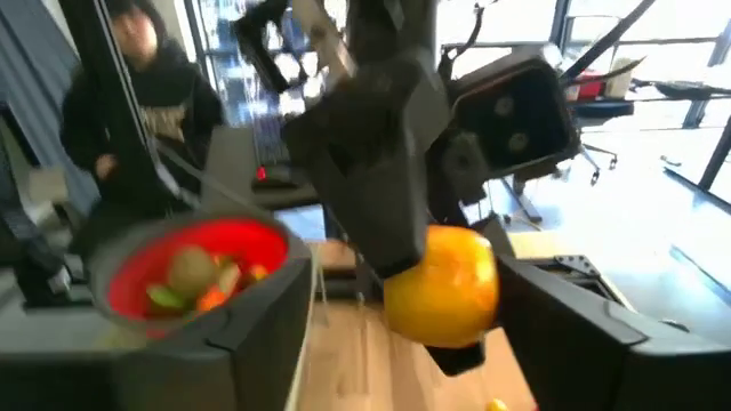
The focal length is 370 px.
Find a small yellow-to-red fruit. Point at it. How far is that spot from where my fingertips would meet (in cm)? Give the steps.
Where the fingertips would meet: pixel (408, 268), depth ≈ 10.9 cm
Small yellow-to-red fruit: pixel (440, 297), depth ≈ 8.7 cm
Forward = object depth − fingertip depth = 8.7 − 10.9 = -2.2 cm
Right of the fingertips ≈ 0.5 cm
Down from the fingertips ≈ 0.3 cm
Total distance = √(forward² + right² + down²) = √((-2.2)² + 0.5² + 0.3²) = 2.3 cm
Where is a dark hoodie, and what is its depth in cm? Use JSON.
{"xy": [181, 109], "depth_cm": 134.7}
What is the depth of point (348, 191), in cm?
10.3
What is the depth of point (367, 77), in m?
0.128
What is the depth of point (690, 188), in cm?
276.5
